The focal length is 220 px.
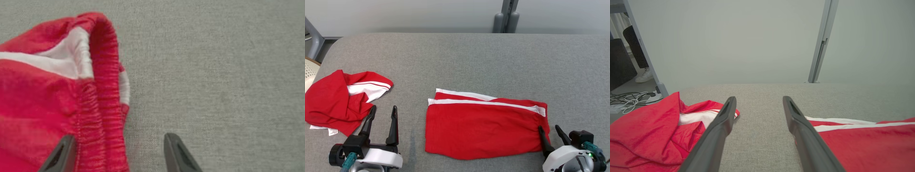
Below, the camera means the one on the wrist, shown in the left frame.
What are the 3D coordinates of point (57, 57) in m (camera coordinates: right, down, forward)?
(-0.054, -0.017, 0.122)

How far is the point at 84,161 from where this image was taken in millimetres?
98

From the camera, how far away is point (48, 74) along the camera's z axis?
0.379 ft

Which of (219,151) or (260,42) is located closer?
(219,151)

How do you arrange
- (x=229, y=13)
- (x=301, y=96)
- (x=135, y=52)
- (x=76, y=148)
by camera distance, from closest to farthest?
(x=76, y=148)
(x=301, y=96)
(x=135, y=52)
(x=229, y=13)

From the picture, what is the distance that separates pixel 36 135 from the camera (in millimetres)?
106

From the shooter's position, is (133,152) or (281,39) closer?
(133,152)

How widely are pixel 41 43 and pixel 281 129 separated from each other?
0.146 meters

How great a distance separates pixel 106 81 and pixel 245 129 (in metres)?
0.082

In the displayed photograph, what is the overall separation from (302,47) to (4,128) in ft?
0.685

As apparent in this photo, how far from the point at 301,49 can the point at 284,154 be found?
0.307 feet

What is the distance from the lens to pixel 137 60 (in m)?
0.170

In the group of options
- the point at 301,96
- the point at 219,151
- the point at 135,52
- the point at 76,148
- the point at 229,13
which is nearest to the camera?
the point at 76,148

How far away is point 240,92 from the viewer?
14.8 cm

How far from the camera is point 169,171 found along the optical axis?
89 mm

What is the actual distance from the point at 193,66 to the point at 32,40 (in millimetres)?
108

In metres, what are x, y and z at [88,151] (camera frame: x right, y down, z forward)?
(-0.031, 0.032, 0.101)

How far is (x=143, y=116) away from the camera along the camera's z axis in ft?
0.439

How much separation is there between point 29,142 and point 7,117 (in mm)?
25

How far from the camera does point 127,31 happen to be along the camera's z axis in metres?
0.199

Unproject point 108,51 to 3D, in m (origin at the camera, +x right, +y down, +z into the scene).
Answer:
(-0.025, -0.019, 0.124)

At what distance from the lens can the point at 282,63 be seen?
168 millimetres

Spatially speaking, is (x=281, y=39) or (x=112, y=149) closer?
(x=112, y=149)
